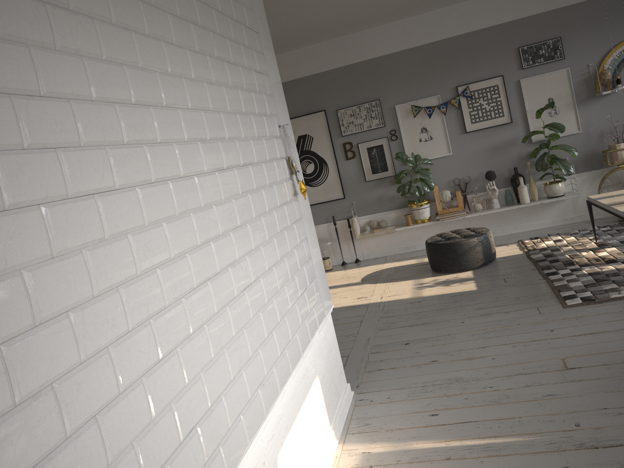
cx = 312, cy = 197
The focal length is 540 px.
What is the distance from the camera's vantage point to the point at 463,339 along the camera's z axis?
390 cm

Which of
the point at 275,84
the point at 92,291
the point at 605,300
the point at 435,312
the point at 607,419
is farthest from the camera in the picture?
the point at 435,312

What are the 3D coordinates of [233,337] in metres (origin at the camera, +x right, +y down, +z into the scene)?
(-0.28, 0.50, 1.93)

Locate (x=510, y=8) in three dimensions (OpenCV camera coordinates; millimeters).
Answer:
(2455, -2323, 6652)

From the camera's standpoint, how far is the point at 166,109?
5.89 ft

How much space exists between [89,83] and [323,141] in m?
6.00

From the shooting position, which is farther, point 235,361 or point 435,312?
point 435,312

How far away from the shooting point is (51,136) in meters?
1.23

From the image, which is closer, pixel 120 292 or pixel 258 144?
pixel 120 292

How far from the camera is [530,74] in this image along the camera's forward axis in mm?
6691

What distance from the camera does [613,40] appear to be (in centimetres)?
644

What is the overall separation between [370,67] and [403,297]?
3.27 meters

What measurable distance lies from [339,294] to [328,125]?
2.45m

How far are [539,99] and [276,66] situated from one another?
4591 millimetres

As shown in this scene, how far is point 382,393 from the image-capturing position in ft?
11.0

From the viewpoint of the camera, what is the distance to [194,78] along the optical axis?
81.4 inches

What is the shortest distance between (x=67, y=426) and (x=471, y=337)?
10.8 ft

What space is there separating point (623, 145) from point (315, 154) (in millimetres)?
3754

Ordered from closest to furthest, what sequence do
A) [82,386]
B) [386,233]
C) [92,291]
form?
1. [82,386]
2. [92,291]
3. [386,233]

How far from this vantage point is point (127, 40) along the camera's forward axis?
164 centimetres

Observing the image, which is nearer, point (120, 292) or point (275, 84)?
point (120, 292)

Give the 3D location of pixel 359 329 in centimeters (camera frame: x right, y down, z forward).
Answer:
(40, 114, 462)

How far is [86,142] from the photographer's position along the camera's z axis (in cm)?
135
